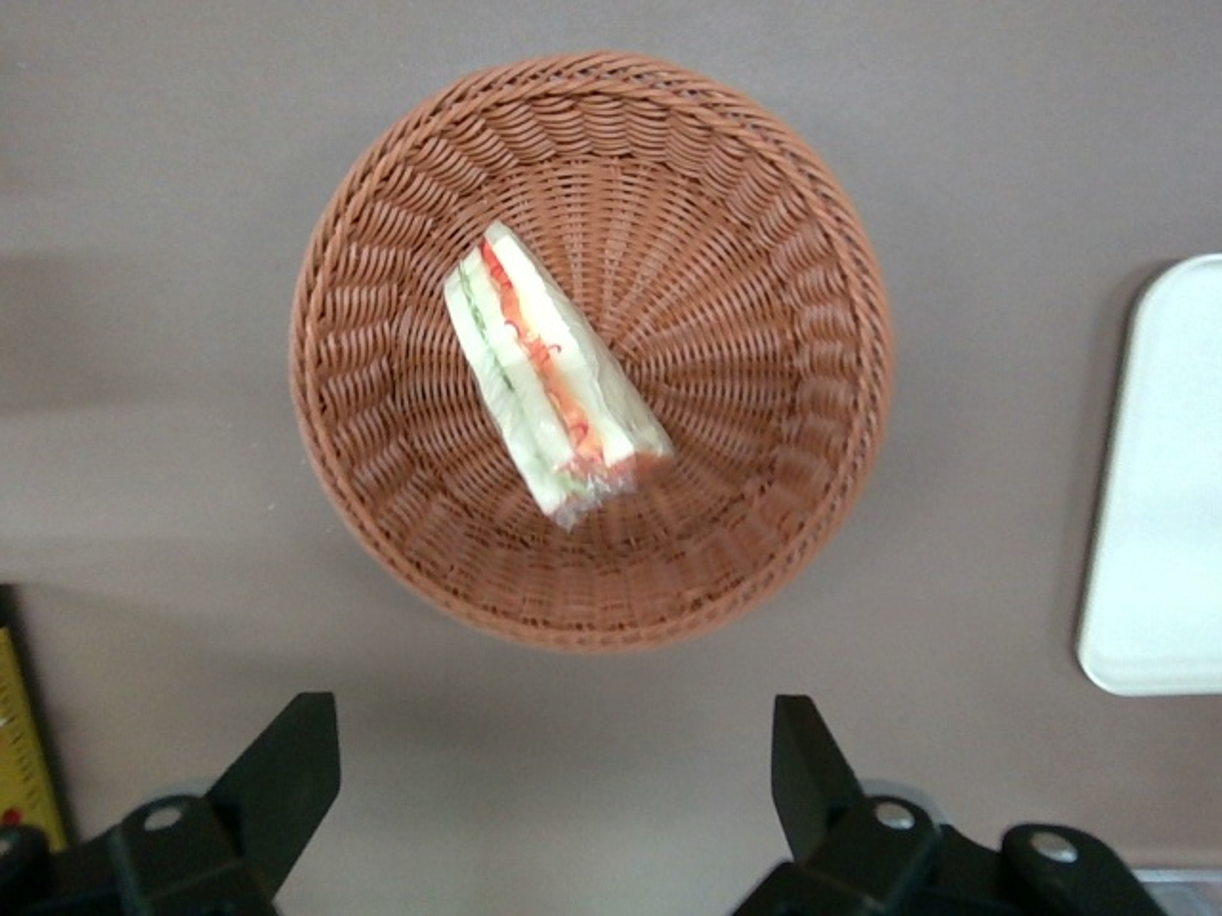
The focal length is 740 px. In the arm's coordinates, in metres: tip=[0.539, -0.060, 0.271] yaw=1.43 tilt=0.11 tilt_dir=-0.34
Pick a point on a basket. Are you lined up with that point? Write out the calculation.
Basket: pixel (711, 249)
Spot straight below the gripper: (591, 502)
Offset right in the picture ≈ 0.059 m
Offset up in the picture ≈ 0.099 m
Picture right, in the arm's axes = (cos(yaw), sin(yaw)) = (cos(1.43), sin(1.43)) = (0.140, 0.990)
Picture up, in the arm's axes = (-sin(yaw), cos(yaw)) = (-0.990, 0.140)
Move = offset right · picture right + offset up · picture up = 0.059 · (0.140, 0.990) + 0.099 · (-0.990, 0.140) = (-0.090, 0.072) m
Goal = tip + move = (0.539, -0.060) + (-0.090, 0.072) = (0.449, 0.012) m
Length of the move = √((-0.090)² + 0.072²) = 0.115 m
Lined up (within 0.02 m)? 0.115 ≥ 0.02, so no
